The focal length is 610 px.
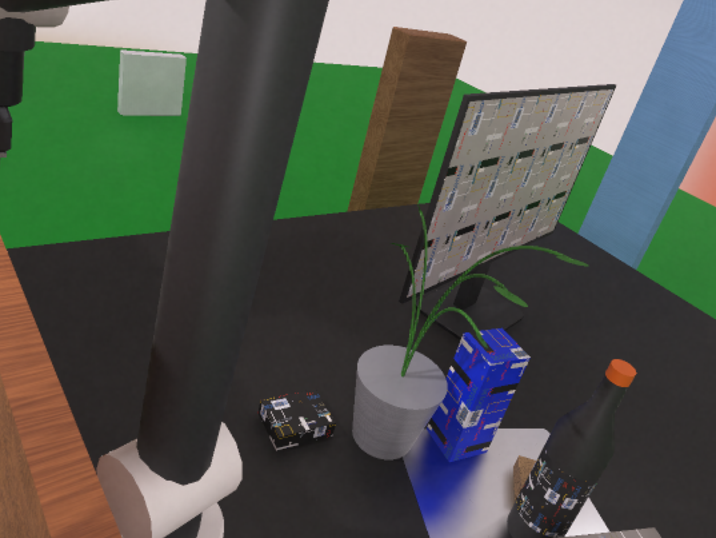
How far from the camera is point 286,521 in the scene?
0.803 metres

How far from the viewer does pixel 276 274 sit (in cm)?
128.7

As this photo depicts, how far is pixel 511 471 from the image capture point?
0.960 meters

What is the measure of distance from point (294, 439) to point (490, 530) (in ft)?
0.986

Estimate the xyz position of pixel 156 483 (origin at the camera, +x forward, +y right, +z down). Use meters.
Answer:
(0.615, -0.197, 0.209)

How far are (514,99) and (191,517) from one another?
75.4cm

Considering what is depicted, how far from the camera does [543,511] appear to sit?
808mm

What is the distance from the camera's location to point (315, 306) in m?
1.220

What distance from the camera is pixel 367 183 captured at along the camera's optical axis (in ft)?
7.634

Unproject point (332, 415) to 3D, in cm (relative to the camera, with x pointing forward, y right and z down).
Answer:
(97.8, -4.0, 23.0)

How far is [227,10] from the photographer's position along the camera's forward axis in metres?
0.379

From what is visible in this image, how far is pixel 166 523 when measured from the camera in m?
0.623

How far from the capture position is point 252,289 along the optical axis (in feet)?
1.714

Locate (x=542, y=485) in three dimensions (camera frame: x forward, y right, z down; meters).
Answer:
(0.801, 0.238, 0.279)
